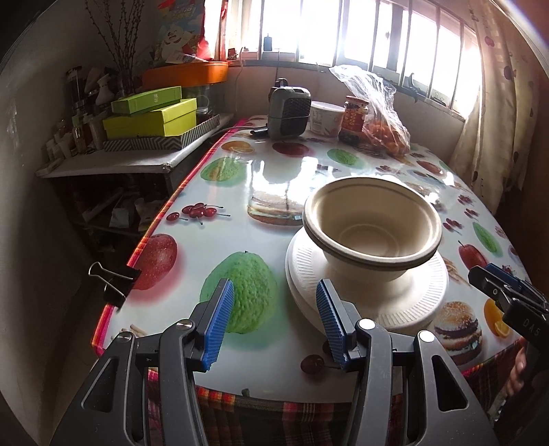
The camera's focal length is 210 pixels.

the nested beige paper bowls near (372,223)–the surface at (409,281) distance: 3.0 inches
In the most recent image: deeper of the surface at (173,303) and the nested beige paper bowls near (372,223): the nested beige paper bowls near (372,223)
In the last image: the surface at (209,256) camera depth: 8.6 inches
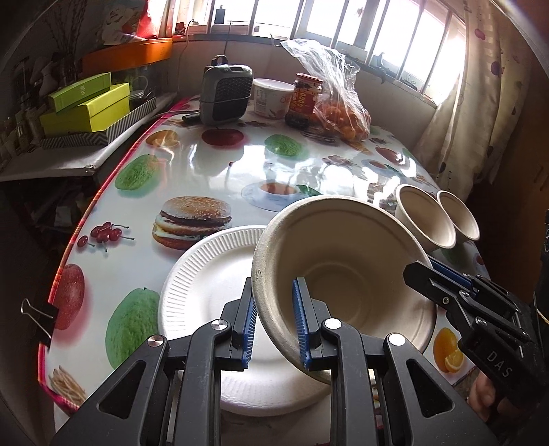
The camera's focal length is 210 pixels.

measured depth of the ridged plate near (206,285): 7.2 inches
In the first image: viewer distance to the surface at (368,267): 5.2 inches
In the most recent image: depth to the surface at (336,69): 17.0 inches
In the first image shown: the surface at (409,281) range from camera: 6.9 inches
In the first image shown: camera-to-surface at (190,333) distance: 2.8 inches
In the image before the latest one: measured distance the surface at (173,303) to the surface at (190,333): 4.9 inches
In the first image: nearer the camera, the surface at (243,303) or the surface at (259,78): the surface at (243,303)
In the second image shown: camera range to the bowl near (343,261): 6.6 inches
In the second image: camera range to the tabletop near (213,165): 12.2 inches
